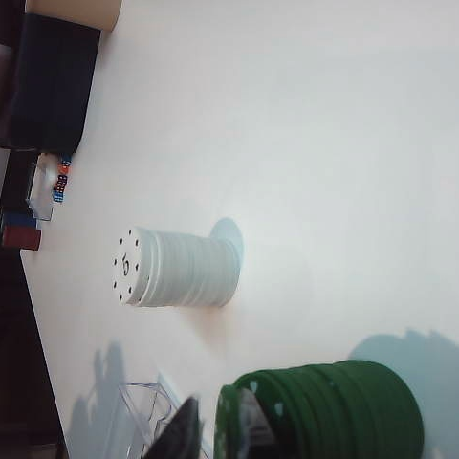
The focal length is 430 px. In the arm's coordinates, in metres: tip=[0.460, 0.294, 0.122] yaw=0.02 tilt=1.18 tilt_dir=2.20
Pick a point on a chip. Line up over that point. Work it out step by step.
Chip: at (229, 421)
Going straight down, the gripper lands at: (338, 395)
Offset right in the image ≈ -0.027 m
Offset up in the image ≈ -0.008 m
Image right, in the arm's axes = (cos(yaw), sin(yaw)) = (cos(0.02), sin(0.02)) = (1.000, 0.020)
Image up, in the arm's axes = (-sin(yaw), cos(yaw)) = (-0.020, 1.000)
Move = offset right × image right + offset up × image up = -0.027 × (1.000, 0.020) + (-0.008) × (-0.020, 1.000) = (-0.027, -0.009) m
Goal = tip + move = (0.460, 0.294) + (-0.027, -0.009) = (0.433, 0.285) m
Distance to move = √((-0.027)² + (-0.009)²) = 0.028 m
Already lined up (within 0.02 m)? 0.028 ≥ 0.02, so no
